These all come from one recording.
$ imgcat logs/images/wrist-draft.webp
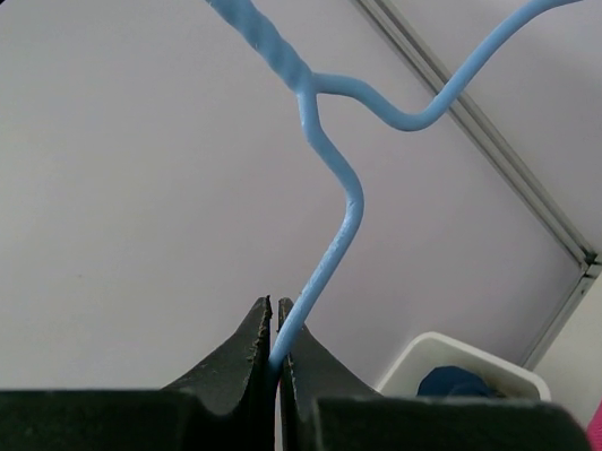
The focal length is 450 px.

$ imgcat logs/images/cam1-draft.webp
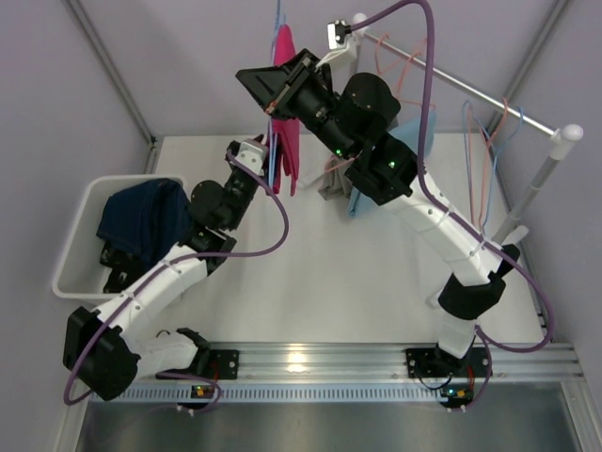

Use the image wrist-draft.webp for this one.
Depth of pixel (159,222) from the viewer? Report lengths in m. 0.604 m
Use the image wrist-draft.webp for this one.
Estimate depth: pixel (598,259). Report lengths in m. 0.820 m
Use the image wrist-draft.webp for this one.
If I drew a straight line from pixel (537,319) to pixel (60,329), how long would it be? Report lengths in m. 0.816 m
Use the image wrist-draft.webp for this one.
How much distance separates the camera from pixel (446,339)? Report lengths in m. 0.696 m
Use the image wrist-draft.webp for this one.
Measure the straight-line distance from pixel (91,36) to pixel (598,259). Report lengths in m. 0.905 m
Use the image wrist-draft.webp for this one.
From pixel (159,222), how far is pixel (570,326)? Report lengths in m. 0.685 m
